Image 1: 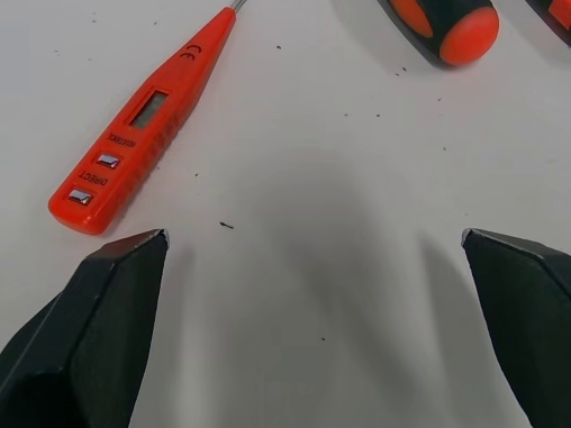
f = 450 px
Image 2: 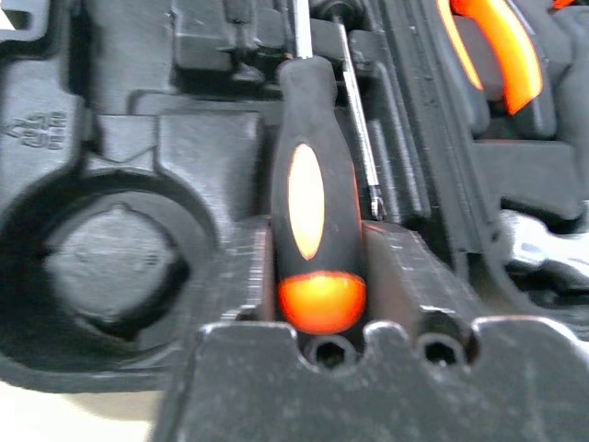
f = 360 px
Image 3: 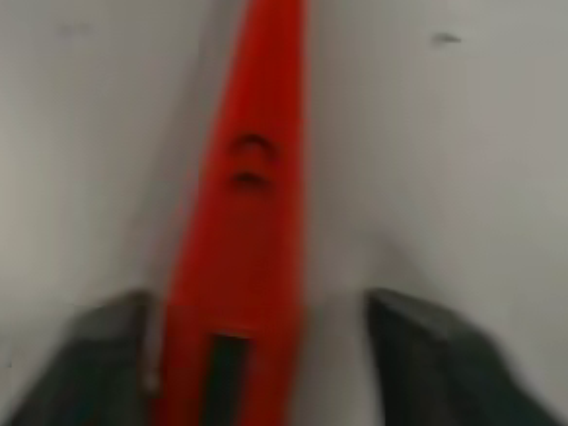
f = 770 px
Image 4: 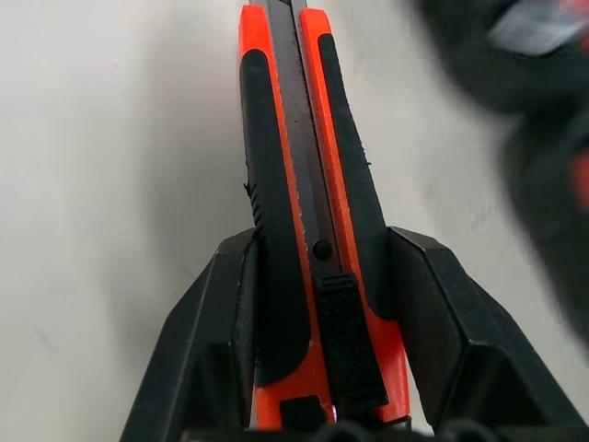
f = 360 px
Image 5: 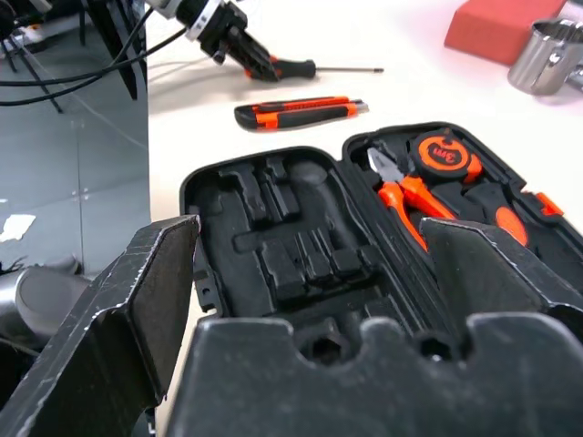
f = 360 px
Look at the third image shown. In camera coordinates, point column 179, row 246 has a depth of 9.8 cm.
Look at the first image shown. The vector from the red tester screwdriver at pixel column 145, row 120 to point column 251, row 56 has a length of 4.6 cm.
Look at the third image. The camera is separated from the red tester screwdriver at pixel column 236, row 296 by 9.9 cm.
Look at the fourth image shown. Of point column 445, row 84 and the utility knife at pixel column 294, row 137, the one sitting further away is point column 445, row 84.
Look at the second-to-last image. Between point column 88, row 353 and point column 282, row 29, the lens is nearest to point column 88, row 353.
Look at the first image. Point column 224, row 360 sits 11.5 cm from the camera.
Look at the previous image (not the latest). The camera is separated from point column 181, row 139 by 11.5 cm.
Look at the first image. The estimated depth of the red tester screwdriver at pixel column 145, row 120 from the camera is 13.7 cm.
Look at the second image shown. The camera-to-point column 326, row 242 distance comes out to 8.1 cm.
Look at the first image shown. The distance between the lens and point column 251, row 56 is 15.8 cm.
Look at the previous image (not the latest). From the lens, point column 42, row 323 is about 9.8 cm away.
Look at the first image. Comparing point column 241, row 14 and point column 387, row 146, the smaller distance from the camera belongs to point column 387, row 146.
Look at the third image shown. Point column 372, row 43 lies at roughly 9.7 cm from the camera.
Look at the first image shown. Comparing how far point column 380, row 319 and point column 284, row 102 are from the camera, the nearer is point column 380, row 319.
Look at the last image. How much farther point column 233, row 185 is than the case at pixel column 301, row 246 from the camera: 5.0 cm.
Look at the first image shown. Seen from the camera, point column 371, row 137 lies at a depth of 14.5 cm.
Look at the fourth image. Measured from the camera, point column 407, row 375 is 8.4 cm away.
